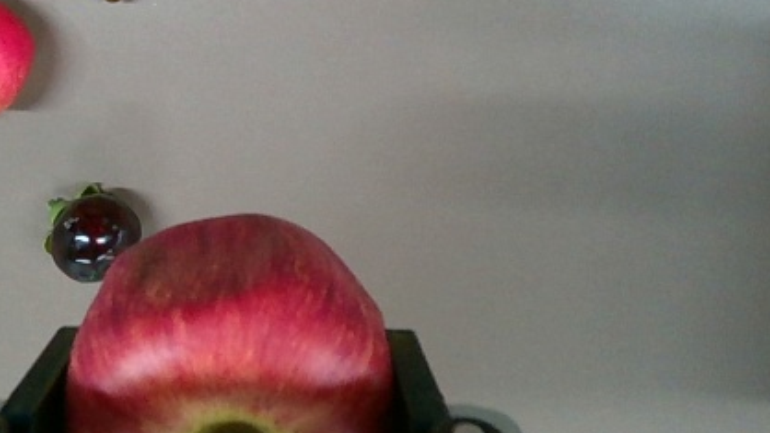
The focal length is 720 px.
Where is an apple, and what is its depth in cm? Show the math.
Position in the image: (231, 373)
Edges: (69, 380), (391, 380)
Apparent size = 391 - 69 = 322 px
True size ≈ 5.9 cm
Distance = focal length * true size / apparent size = 720 * 5.9 / 322 = 13.2 cm
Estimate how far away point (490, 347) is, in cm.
51.8
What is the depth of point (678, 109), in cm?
46.8
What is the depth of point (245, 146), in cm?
49.7
